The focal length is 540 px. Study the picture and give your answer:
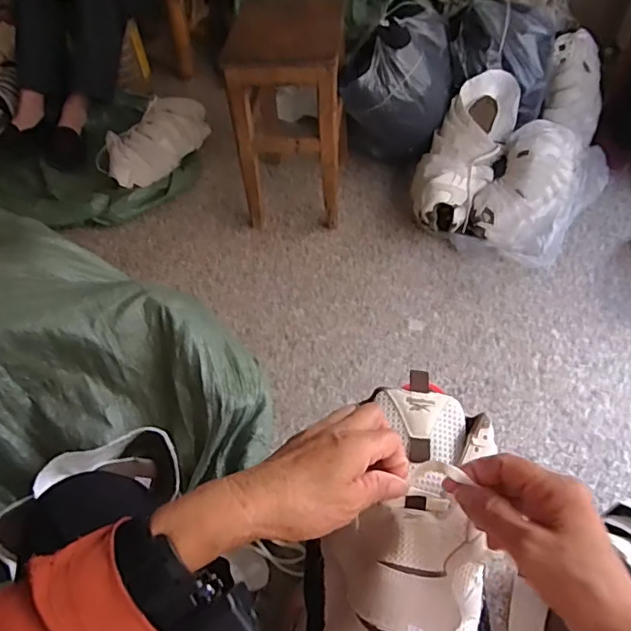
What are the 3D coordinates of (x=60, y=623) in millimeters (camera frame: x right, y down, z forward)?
(-127, 154, 264)

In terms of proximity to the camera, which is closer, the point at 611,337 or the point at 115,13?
the point at 611,337

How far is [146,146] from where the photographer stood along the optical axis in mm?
1325

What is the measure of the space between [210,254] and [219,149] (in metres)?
0.49

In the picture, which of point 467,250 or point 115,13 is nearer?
point 467,250

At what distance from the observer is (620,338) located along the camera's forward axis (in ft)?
3.51

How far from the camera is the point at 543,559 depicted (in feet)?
0.98

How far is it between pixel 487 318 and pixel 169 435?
67.6 cm

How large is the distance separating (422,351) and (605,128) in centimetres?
94.8

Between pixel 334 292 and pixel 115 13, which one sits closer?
pixel 334 292

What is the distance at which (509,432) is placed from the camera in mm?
943

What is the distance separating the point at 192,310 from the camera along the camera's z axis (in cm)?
92.6

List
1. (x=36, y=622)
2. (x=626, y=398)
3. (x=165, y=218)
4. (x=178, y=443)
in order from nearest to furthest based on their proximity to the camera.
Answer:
(x=36, y=622)
(x=178, y=443)
(x=626, y=398)
(x=165, y=218)

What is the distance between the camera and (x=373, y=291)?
1184 mm

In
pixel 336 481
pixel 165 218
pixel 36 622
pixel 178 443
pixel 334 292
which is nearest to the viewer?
pixel 36 622

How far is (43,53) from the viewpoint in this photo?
57.74 inches

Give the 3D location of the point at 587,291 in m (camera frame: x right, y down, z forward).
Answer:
(0.592, -0.051, 1.157)

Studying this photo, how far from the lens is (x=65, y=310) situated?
0.81m

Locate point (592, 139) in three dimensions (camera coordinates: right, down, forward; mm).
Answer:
(763, -484, 1484)

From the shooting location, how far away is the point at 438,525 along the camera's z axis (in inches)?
14.96

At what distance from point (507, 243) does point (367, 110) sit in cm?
45.3

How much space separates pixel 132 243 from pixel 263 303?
37.9 centimetres

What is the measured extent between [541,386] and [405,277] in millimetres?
379
